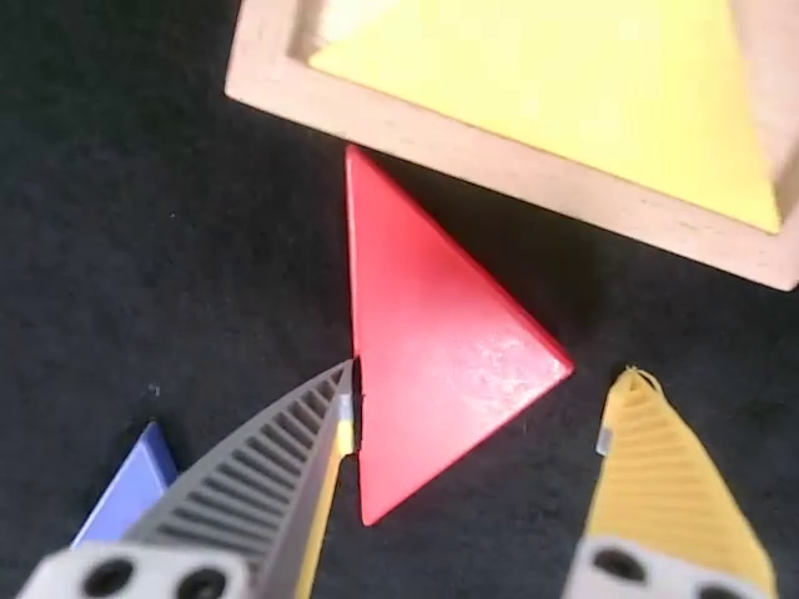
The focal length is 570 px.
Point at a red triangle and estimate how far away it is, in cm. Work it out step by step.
Position in the image: (431, 343)
Edge pixels: (352, 336), (542, 327)
Apparent size = √((542 - 352)² + (336 - 327)²) = 190 px
Real size ≈ 4.1 cm
Depth = focal length · real size / apparent size = 570 · 4.1 / 190 = 12.3 cm
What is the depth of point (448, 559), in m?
0.159
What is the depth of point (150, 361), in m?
0.136
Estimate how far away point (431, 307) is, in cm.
11.9
